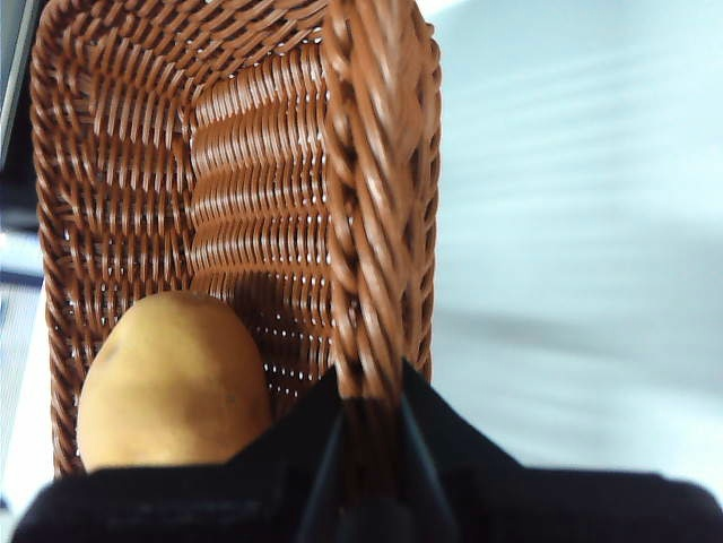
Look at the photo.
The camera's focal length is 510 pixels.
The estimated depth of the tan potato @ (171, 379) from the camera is 0.161m.
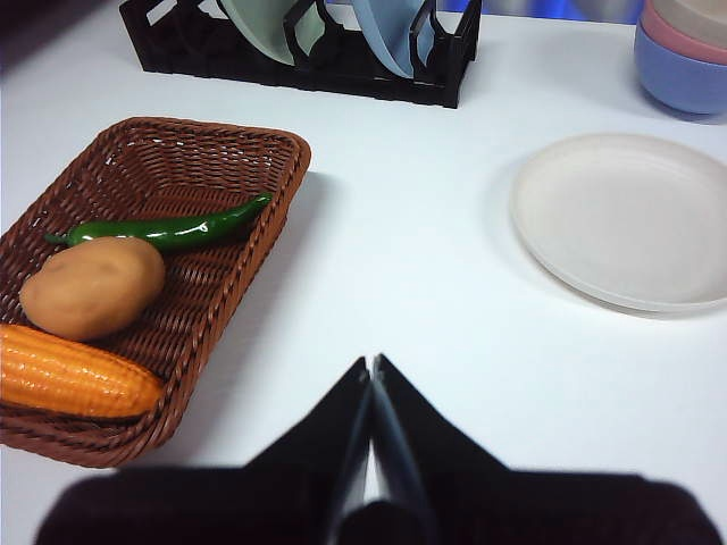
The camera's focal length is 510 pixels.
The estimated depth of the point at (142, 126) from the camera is 0.454m.
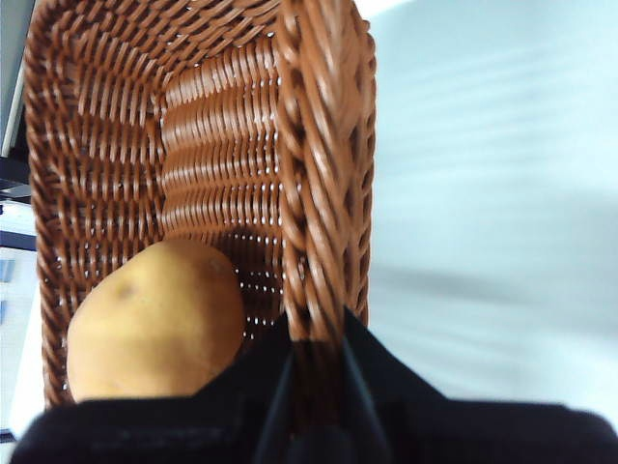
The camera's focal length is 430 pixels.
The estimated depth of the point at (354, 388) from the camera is 0.090m.
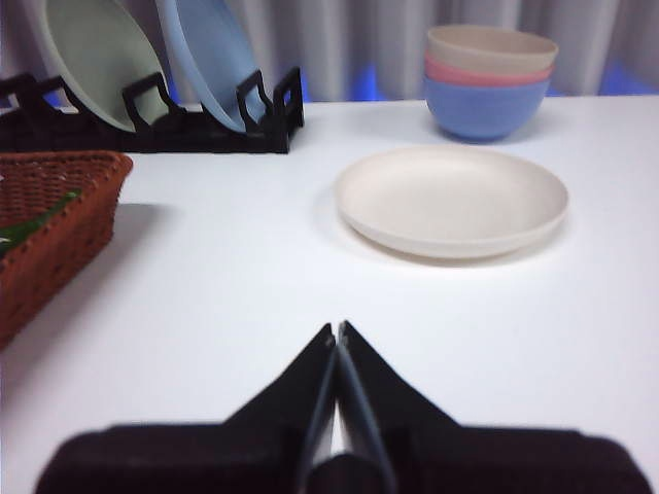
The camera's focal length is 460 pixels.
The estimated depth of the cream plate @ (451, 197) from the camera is 0.446m.
